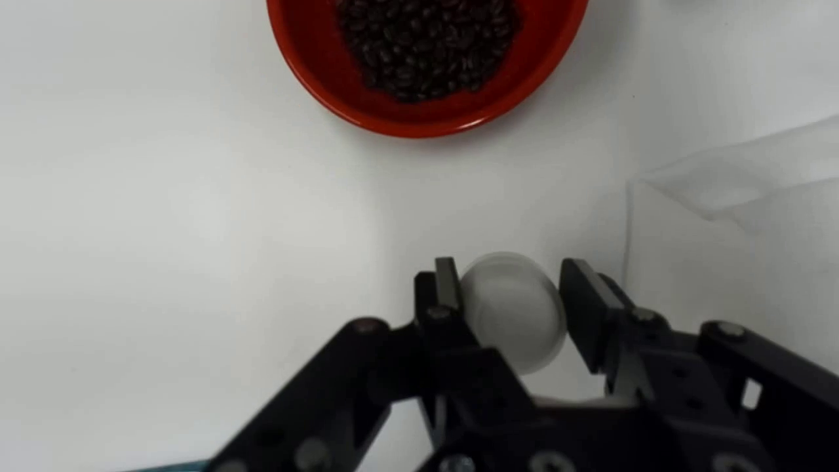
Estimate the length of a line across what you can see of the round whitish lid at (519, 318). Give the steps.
Physical span ≈ 4.1 cm
Edges: (479, 258), (549, 362)
Span in the image = √((549 - 479)² + (362 - 258)²) = 125 px
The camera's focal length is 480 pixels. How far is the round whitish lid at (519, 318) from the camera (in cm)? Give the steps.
Distance = focal length × physical span / span in the image = 480 × 4.1 / 125 = 15.7 cm
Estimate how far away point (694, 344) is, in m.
0.124
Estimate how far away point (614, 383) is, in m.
0.128
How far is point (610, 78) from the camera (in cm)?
27.9
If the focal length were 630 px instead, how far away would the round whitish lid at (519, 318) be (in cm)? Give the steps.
Distance = focal length × physical span / span in the image = 630 × 4.1 / 125 = 20.7 cm
